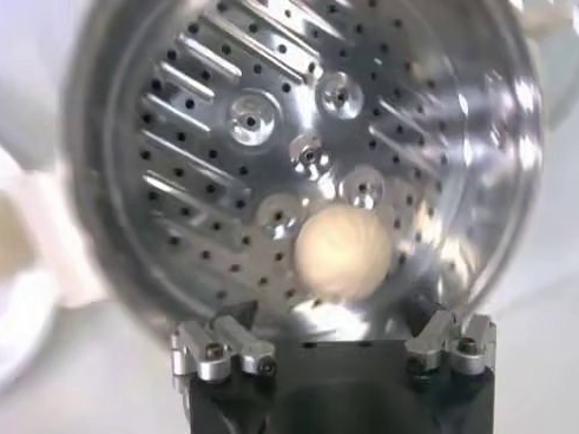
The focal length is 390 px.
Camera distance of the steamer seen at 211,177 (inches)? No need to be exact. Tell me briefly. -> 11in.
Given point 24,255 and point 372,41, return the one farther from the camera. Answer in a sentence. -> Point 24,255 is farther.
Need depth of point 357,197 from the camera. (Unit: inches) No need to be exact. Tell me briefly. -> About 12in.
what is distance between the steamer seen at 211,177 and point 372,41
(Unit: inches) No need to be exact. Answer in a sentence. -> That's roughly 6in.
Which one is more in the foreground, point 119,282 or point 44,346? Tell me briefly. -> Point 119,282, I think.
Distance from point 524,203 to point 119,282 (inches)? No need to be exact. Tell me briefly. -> Just about 11in.
